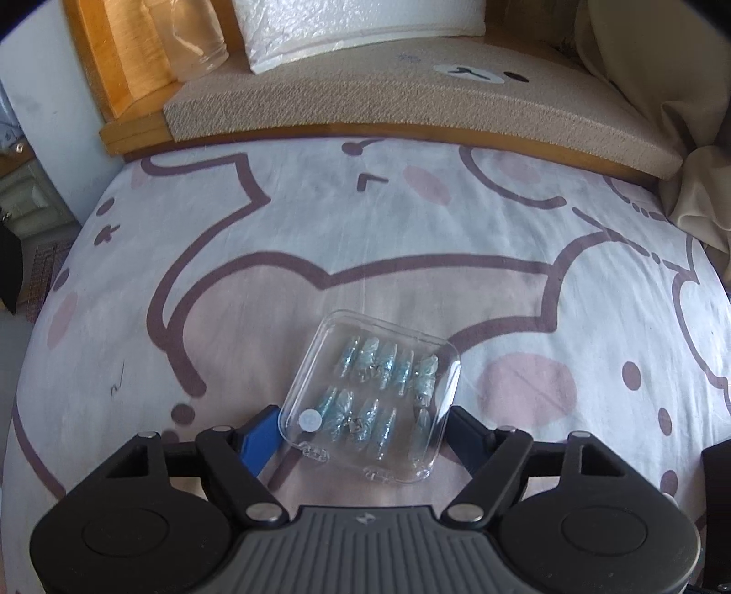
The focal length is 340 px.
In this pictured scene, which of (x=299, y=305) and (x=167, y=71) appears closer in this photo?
(x=299, y=305)

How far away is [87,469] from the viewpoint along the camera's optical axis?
137 mm

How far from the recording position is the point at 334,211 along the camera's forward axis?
0.225m

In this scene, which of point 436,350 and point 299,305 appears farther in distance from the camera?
point 299,305

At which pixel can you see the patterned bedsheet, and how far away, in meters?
(319, 219), 0.221 meters

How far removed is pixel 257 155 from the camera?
254 mm

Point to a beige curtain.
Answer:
(662,92)

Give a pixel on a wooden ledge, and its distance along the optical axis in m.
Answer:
[133, 133], 0.226 m

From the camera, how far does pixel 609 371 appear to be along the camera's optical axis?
173 mm

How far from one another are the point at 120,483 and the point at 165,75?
0.383m

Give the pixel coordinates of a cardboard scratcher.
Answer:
(411, 105)

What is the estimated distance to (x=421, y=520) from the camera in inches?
2.39

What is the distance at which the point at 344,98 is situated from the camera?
22.8cm

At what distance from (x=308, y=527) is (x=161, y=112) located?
326 millimetres

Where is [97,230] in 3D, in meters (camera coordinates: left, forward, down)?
(0.240, 0.227, -0.092)

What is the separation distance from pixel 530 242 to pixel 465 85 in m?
0.145

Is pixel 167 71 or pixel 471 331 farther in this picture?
pixel 167 71

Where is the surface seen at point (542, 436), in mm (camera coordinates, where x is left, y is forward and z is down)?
(-93, 156, 54)

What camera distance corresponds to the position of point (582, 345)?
0.595 ft

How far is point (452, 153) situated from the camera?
265 millimetres

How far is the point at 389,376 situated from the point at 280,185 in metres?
0.176
